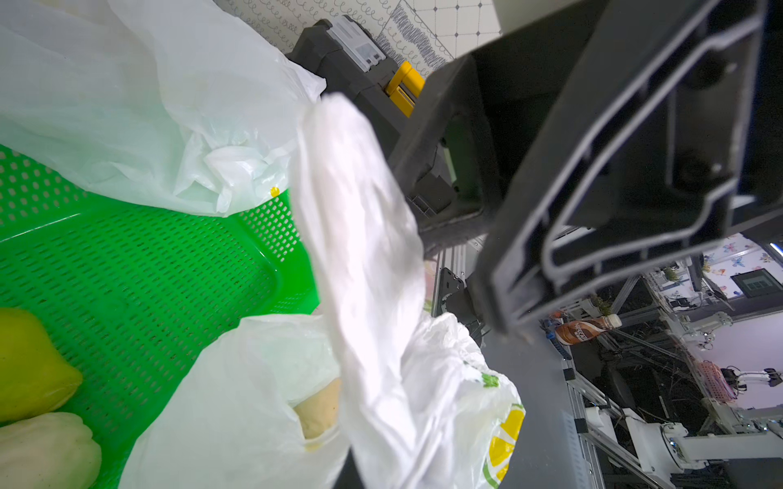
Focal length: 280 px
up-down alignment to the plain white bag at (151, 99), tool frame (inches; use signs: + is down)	-3
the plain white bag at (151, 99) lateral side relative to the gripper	left
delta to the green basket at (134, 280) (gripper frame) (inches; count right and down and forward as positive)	(-10, 3, 7)
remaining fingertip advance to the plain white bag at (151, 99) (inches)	9
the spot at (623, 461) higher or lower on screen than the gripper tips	lower
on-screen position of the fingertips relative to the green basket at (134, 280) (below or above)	below
